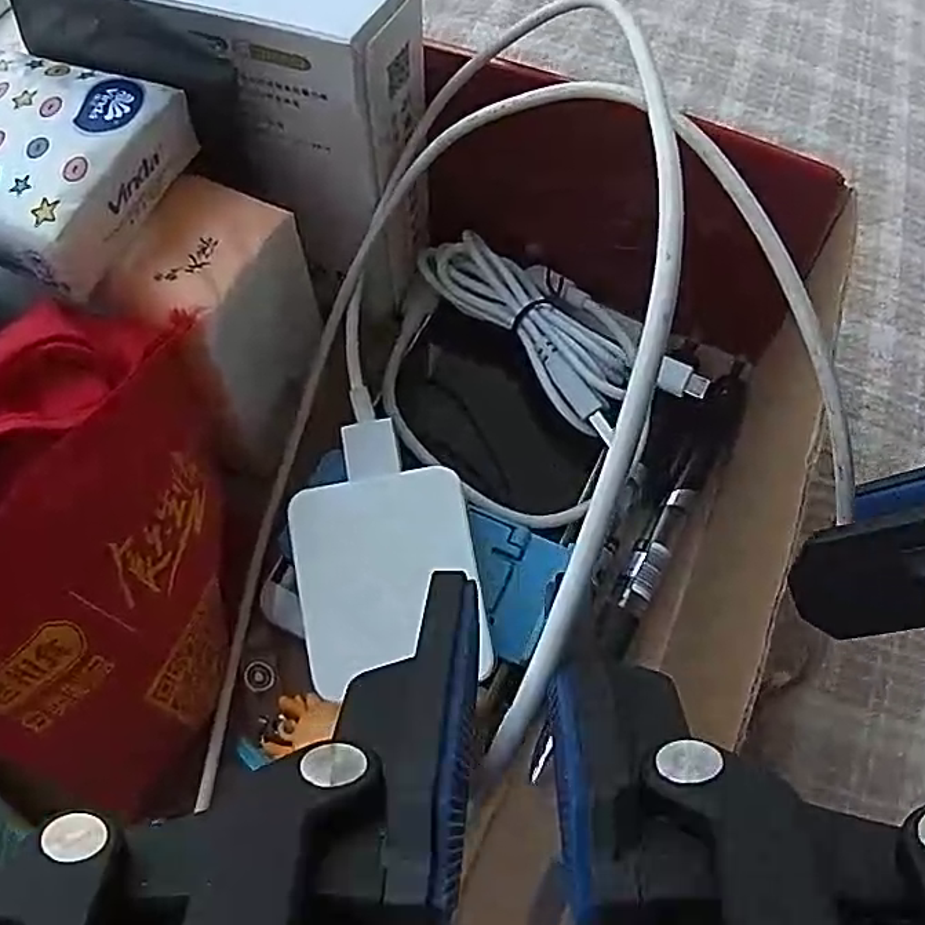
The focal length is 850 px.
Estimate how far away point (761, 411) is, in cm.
23.1
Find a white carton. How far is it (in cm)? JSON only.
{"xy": [280, 48], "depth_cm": 18.5}
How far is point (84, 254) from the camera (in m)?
0.166
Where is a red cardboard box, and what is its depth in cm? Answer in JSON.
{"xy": [783, 159], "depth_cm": 20.8}
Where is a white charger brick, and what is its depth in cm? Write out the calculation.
Pixel: (383, 565)
Edges: (292, 566), (470, 533)
Span in pixels = sqrt((470 - 292)**2 + (566 - 533)**2) = 181 px
Physical span ~ 4.4 cm
Distance from the camera = focal length * physical span / span in pixels = 850 * 4.4 / 181 = 20.7 cm
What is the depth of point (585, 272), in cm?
27.2
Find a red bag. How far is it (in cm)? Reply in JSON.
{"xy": [73, 545], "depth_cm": 15.3}
